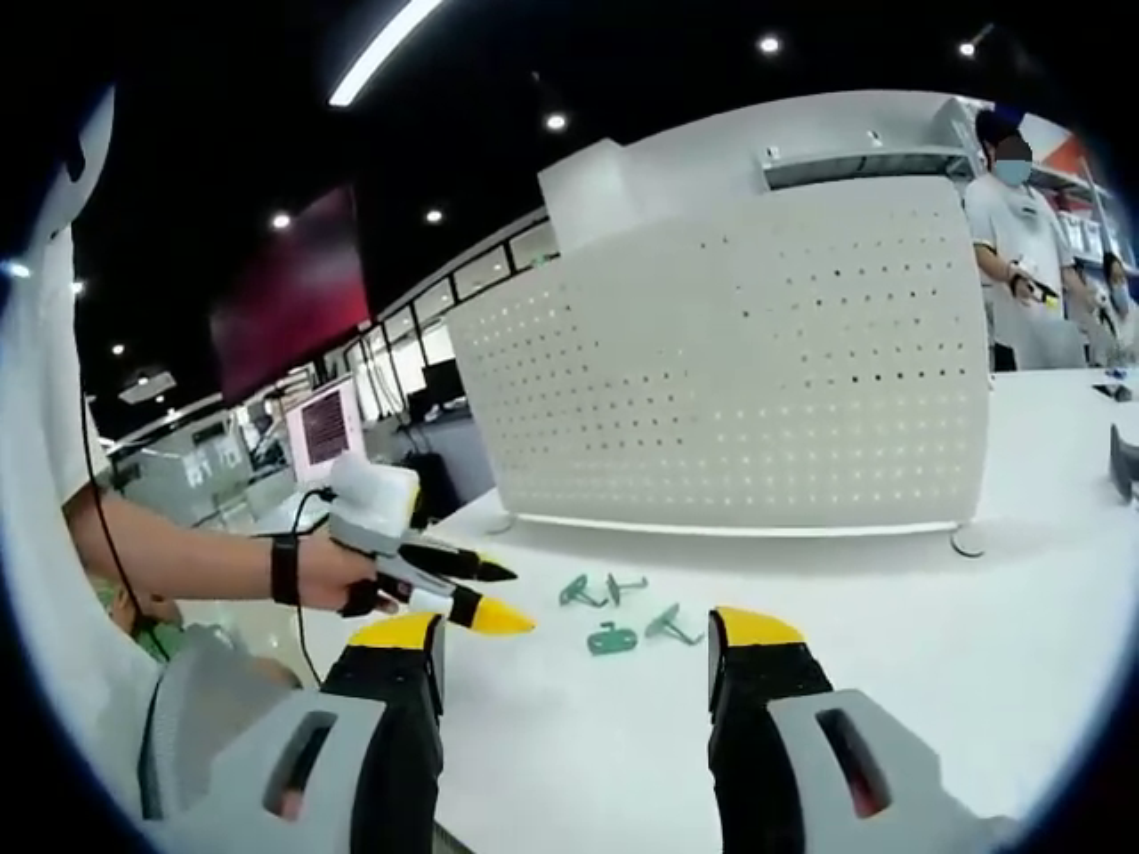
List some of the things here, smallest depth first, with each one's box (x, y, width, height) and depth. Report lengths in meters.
- black wristband: [271, 536, 28, 69], 0.222 m
- green plastic part: [587, 623, 50, 34], 0.301 m
- green plastic part: [644, 603, 61, 43], 0.307 m
- white pegboard: [448, 178, 540, 350], 0.307 m
- green plastic part: [559, 575, 48, 33], 0.394 m
- large display screen: [210, 187, 158, 217], 0.615 m
- black computer monitor: [408, 388, 26, 35], 2.881 m
- black computer monitor: [424, 359, 40, 47], 2.960 m

